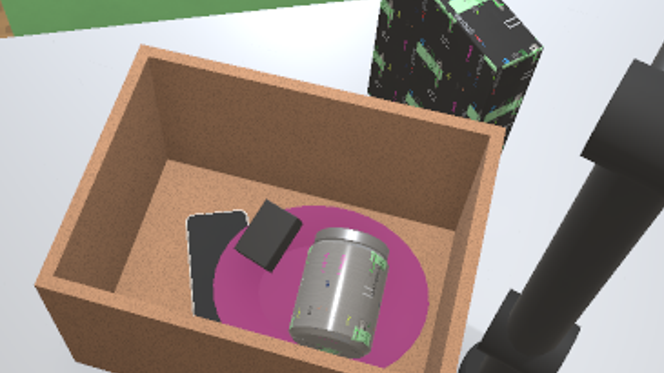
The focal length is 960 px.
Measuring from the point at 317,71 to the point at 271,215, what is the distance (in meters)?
0.27

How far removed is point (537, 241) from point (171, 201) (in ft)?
1.48

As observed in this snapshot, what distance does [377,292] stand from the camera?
102.1 centimetres

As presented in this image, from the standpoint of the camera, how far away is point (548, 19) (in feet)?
4.48

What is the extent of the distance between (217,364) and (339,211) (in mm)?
305

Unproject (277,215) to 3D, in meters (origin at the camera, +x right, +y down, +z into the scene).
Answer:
(-0.063, 0.034, 1.109)

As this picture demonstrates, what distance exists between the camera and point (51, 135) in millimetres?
1230

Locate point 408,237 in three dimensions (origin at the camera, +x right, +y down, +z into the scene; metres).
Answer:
(0.092, 0.062, 1.182)

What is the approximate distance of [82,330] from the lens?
3.183ft

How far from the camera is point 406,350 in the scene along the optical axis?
106.1cm

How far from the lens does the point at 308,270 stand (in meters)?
1.03

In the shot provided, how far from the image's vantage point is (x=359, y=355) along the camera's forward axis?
1.02 meters

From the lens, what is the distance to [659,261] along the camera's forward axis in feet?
3.90

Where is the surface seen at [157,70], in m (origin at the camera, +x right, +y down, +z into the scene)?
(-0.193, -0.129, 1.048)

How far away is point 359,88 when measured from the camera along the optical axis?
129.2 centimetres
